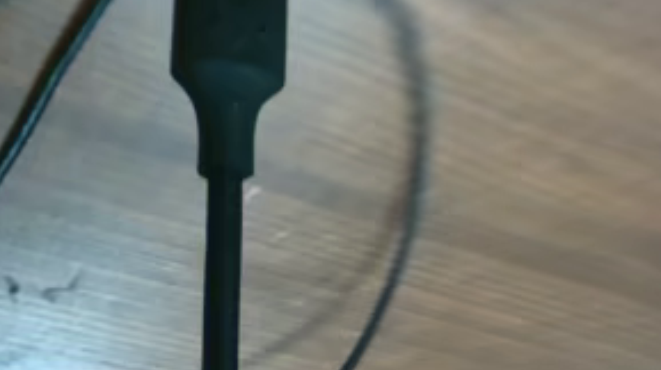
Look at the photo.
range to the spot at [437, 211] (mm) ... 279
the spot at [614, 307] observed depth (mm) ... 322
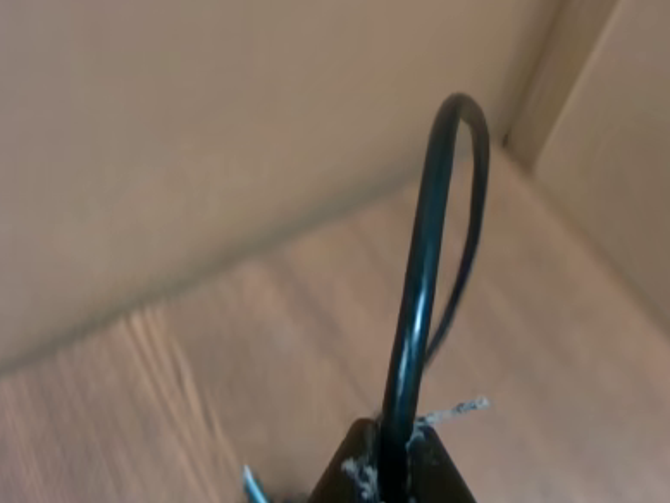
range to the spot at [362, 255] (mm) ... 531
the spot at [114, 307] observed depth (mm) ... 499
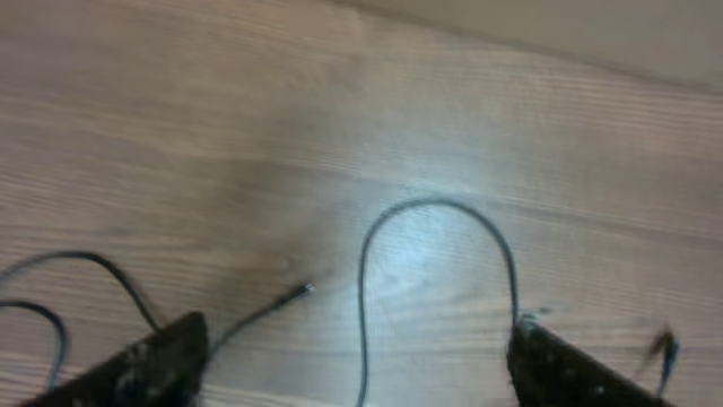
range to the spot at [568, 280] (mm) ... 369
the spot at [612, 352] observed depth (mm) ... 368
